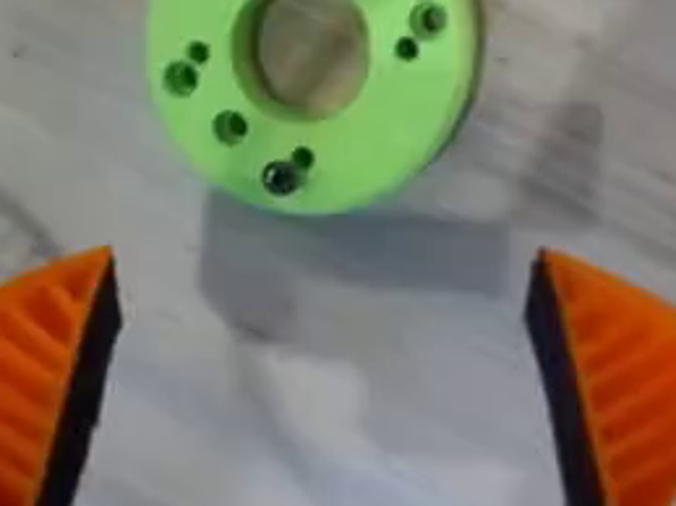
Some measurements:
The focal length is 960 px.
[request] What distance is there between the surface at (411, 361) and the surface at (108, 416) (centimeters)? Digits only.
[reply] 10.4
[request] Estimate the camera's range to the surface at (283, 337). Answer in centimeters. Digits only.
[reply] 29.5
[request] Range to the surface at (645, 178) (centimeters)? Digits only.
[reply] 26.1
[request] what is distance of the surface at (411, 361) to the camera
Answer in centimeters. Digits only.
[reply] 28.8
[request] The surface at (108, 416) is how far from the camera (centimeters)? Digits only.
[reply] 31.5
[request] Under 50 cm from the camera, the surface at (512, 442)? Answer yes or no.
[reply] Yes.
